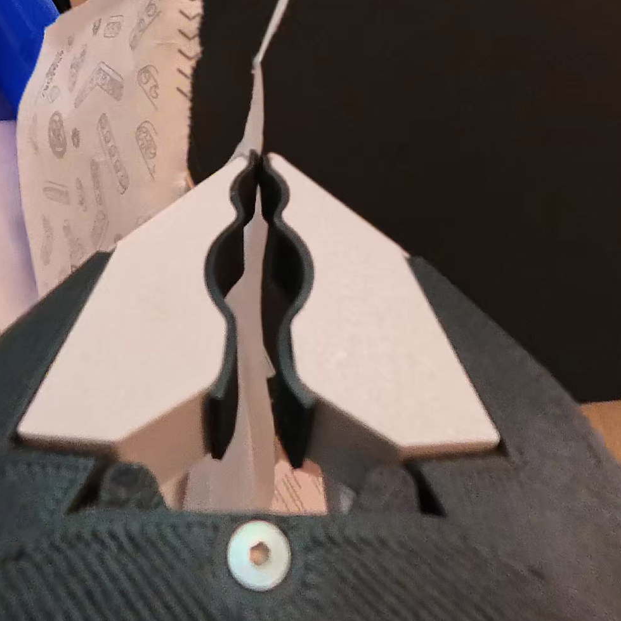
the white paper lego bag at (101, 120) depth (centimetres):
16.6
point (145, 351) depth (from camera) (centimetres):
7.7
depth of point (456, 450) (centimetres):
7.1
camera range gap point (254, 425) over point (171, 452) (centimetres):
8.8
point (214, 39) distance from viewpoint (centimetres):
21.3
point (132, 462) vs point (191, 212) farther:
point (191, 212)
